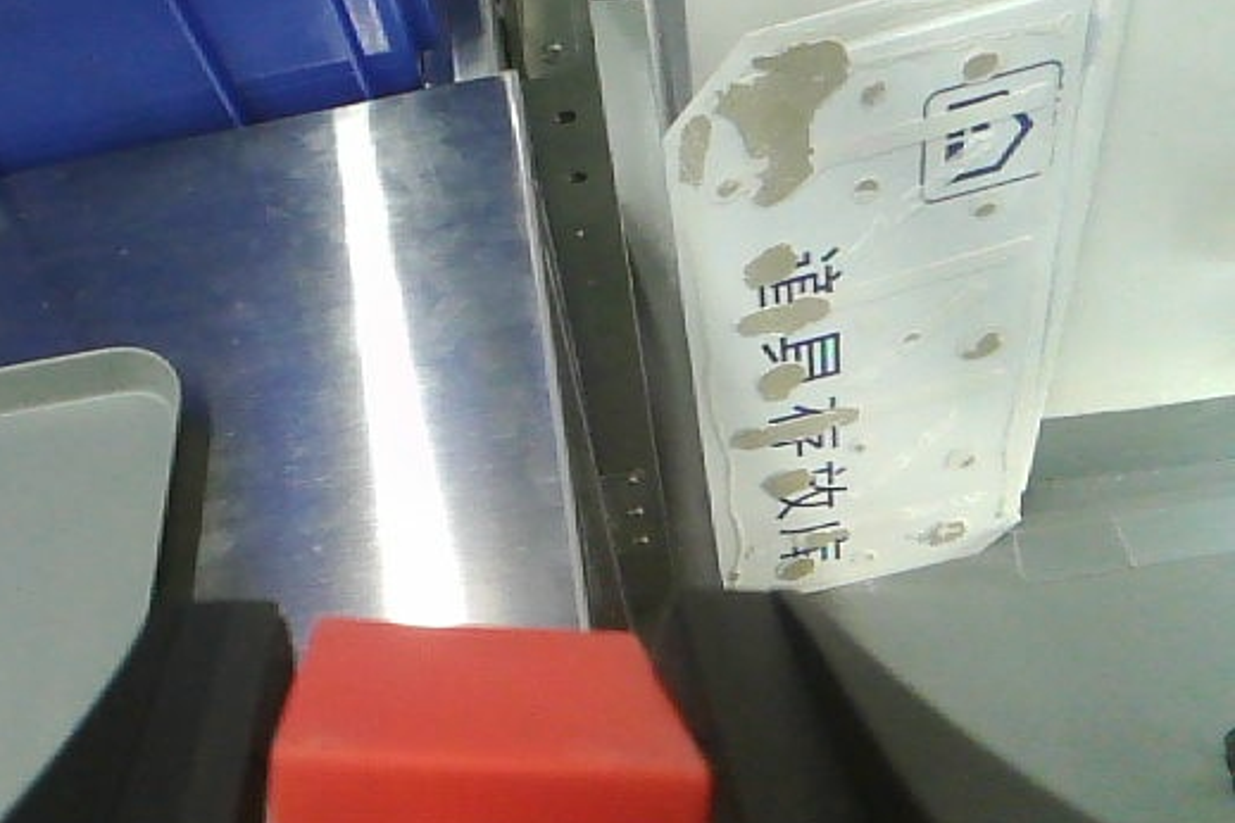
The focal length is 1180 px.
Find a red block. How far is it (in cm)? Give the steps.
Pixel: (477, 740)
Opposite edges: (270, 792), (712, 792)
Apparent span = 712 - 270 = 442 px
Actual span ≈ 3.3 cm
Depth = focal length * actual span / apparent span = 1180 * 3.3 / 442 = 8.8 cm
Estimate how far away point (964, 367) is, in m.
1.015
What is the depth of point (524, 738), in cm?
9.1
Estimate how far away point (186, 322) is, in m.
0.483
